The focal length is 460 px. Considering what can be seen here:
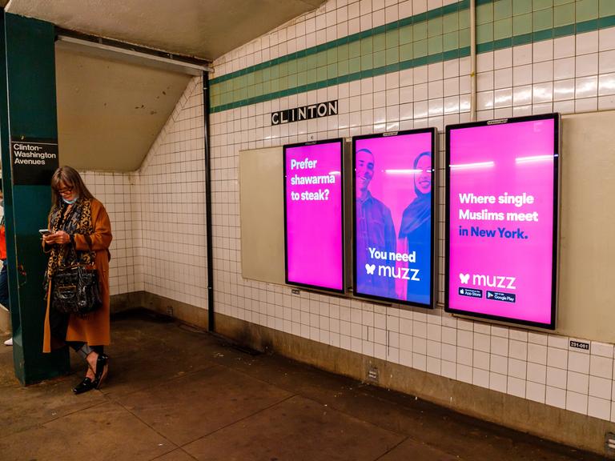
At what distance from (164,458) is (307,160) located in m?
2.70

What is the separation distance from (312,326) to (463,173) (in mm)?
2221

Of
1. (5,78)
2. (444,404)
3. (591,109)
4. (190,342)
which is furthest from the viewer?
(190,342)

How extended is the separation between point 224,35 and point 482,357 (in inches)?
160

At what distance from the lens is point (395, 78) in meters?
3.87

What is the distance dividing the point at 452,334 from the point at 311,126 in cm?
233

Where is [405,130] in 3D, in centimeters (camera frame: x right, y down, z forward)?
(80, -82, 374)

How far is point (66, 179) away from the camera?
4062mm

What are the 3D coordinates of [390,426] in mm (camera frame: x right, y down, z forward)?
(629, 1491, 3492)

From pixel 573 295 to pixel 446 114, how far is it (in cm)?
159

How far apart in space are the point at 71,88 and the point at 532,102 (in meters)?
4.81

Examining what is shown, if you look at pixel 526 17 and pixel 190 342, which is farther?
pixel 190 342

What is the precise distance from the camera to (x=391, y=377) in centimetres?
408

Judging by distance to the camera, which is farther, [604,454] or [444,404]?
[444,404]

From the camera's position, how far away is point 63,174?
13.3 ft

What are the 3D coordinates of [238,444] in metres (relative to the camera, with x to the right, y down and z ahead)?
(-0.49, 1.52, 3.26)

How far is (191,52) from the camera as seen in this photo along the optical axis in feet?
17.7

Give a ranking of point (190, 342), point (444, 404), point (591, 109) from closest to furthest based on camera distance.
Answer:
point (591, 109) < point (444, 404) < point (190, 342)

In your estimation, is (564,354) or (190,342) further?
(190,342)

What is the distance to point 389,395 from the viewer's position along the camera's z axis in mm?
4004

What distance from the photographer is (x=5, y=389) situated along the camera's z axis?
4273mm

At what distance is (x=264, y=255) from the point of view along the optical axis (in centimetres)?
489

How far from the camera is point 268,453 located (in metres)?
3.15
